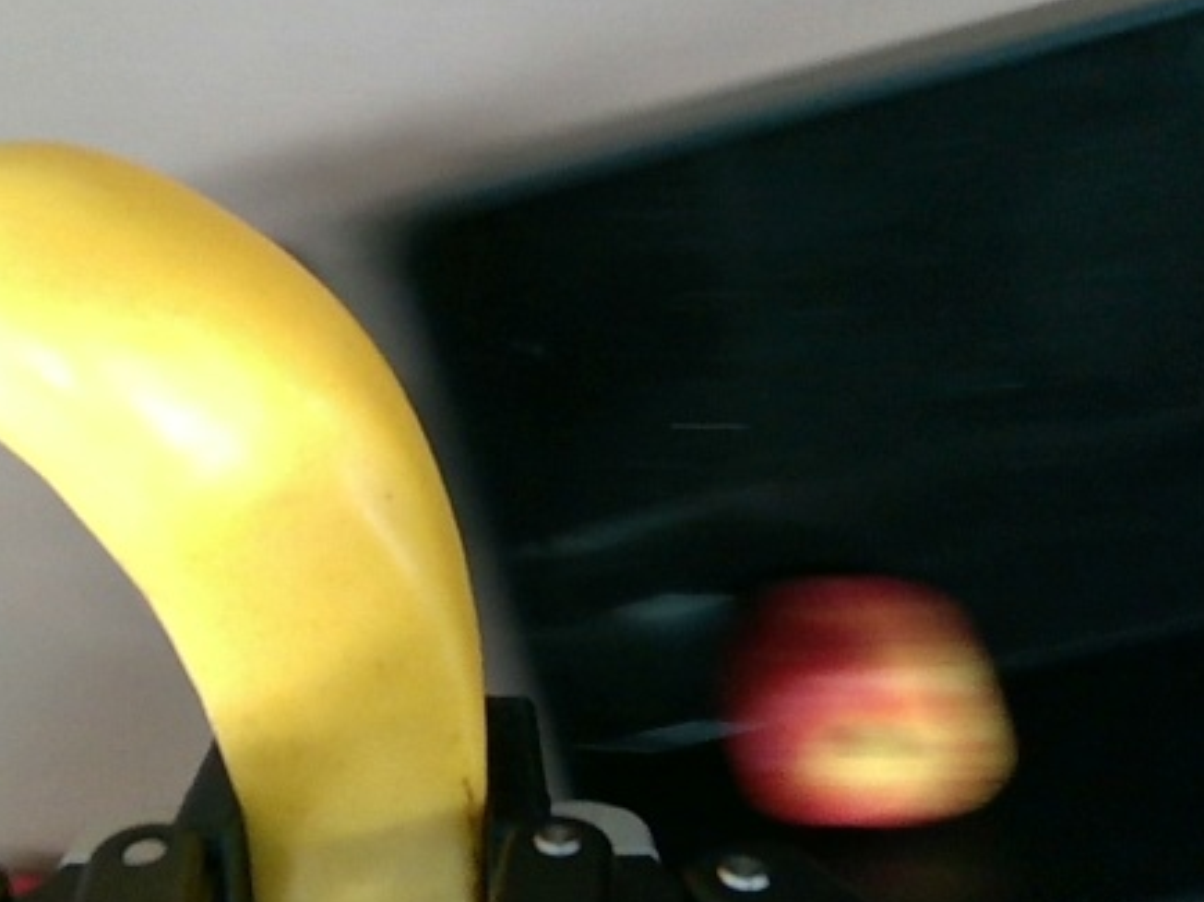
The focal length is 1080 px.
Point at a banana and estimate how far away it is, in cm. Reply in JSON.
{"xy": [117, 327], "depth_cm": 11.0}
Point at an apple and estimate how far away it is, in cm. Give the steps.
Location: (862, 690)
Endpoints: (869, 576), (869, 825)
Size in the image = 825 - 576 = 249 px
Real size ≈ 7.7 cm
Distance = focal length × real size / size in the image = 1080 × 7.7 / 249 = 33.4 cm
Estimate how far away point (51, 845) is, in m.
0.405
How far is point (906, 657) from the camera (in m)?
0.321
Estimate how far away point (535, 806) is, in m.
0.129
